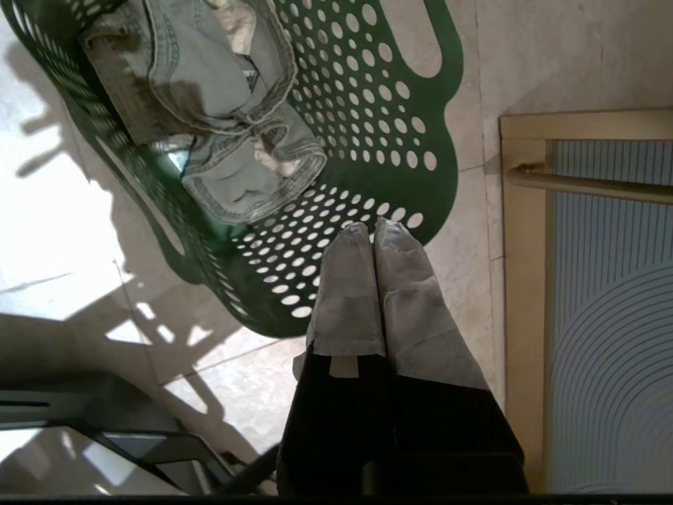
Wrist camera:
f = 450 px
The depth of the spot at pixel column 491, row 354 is 1036 mm.
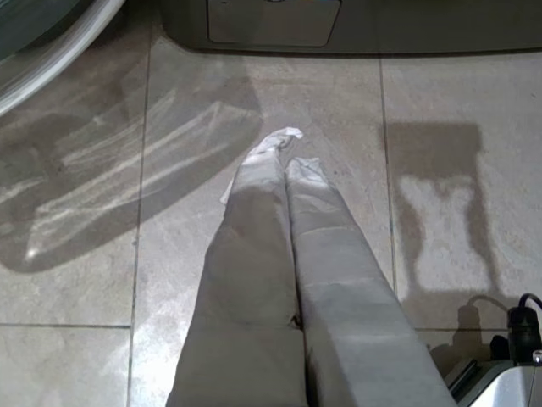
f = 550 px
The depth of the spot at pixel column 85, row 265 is 693 mm.
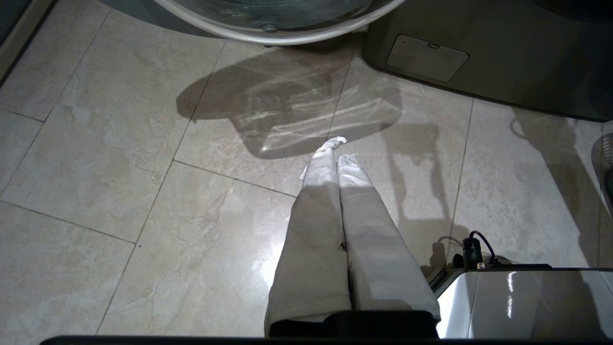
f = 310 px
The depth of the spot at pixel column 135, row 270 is 666 mm.
